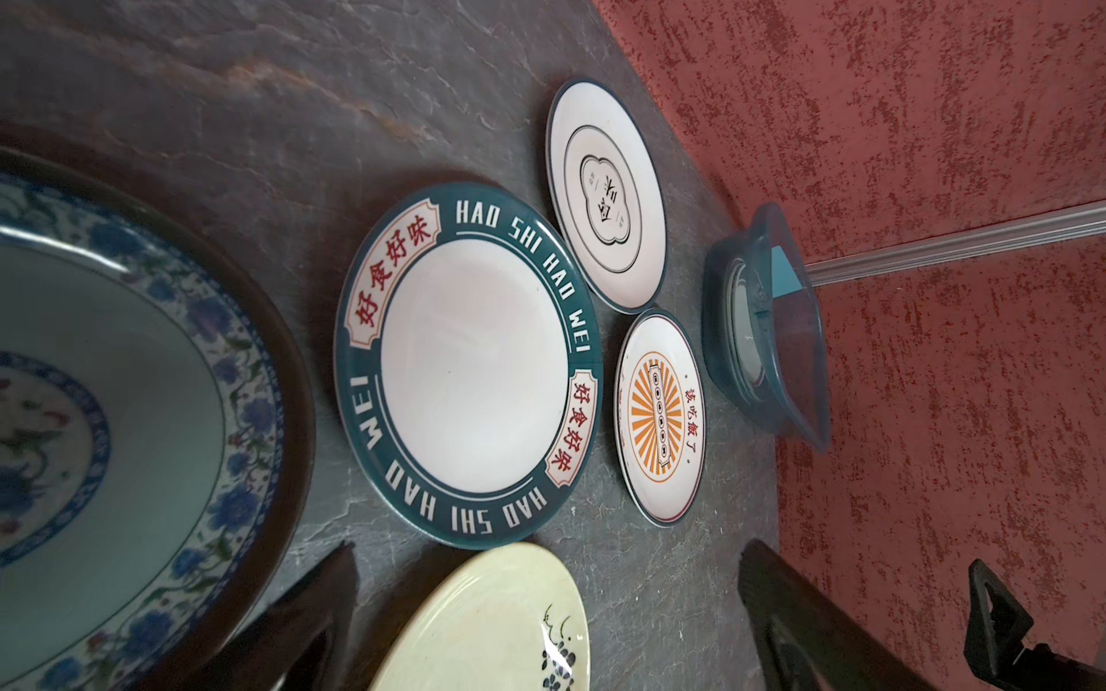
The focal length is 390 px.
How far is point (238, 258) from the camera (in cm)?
14.6
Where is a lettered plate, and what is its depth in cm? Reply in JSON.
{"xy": [470, 353], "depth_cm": 21.4}
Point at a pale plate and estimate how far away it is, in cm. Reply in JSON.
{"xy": [605, 185], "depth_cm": 33.9}
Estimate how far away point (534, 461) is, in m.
0.239
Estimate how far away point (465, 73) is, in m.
0.241
